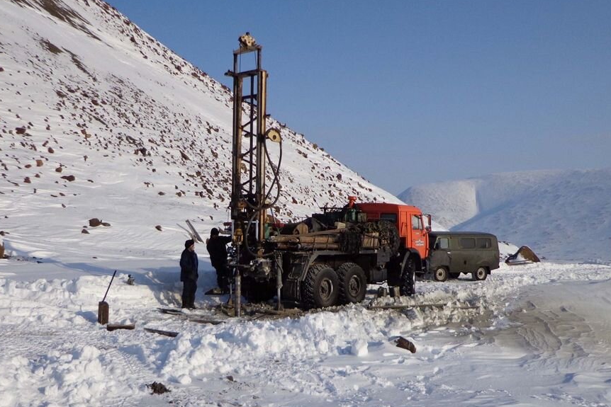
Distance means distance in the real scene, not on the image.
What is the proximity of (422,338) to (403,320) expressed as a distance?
117 cm

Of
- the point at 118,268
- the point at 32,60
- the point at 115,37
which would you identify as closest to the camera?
the point at 118,268

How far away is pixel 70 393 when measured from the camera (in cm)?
627

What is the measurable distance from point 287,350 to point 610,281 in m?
12.1

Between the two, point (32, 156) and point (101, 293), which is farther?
point (32, 156)

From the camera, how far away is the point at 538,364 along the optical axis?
28.3ft

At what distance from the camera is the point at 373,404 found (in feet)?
21.5

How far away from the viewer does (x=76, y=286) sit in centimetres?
1136

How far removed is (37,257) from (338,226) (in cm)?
829

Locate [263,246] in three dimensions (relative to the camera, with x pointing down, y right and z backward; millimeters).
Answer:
(919, -896, -12299)

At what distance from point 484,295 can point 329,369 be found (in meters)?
8.55

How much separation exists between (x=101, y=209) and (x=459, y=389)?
1916 cm

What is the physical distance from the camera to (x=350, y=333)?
9770 millimetres

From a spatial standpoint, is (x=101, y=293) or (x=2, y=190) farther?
(x=2, y=190)

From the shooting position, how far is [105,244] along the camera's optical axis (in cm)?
1955

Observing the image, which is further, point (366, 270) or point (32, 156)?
point (32, 156)

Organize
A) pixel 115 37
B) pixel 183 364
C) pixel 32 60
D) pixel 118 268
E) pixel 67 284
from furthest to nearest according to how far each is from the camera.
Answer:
pixel 115 37, pixel 32 60, pixel 118 268, pixel 67 284, pixel 183 364

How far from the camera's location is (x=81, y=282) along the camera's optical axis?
37.7 feet

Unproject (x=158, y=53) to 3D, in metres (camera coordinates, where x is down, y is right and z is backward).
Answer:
(-15.55, -15.22, -59.77)

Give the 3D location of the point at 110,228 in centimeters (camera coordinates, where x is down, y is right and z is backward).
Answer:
(91, -715, -2124)

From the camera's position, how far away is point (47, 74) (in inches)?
1393

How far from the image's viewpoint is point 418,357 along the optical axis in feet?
28.5

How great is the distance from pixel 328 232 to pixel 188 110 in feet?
110
